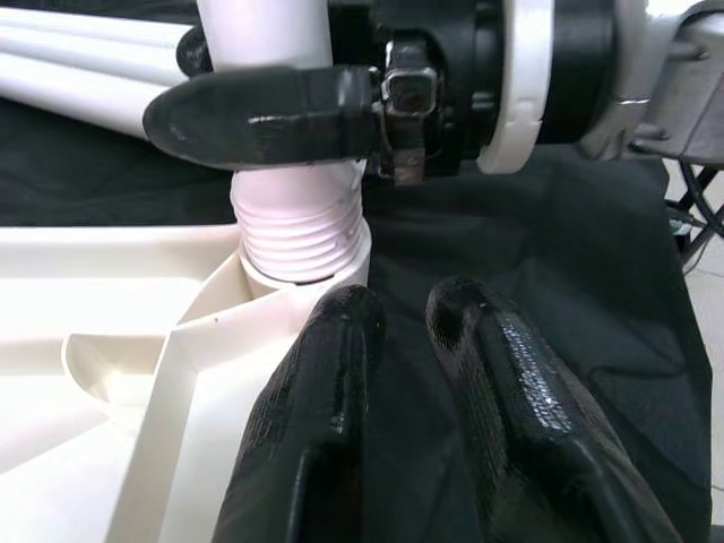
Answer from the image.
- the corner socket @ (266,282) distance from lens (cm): 16.8
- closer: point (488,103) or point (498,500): point (498,500)
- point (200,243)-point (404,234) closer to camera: point (200,243)
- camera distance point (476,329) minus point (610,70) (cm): -3.9
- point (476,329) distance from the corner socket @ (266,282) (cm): 10.8
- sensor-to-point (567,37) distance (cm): 10.9
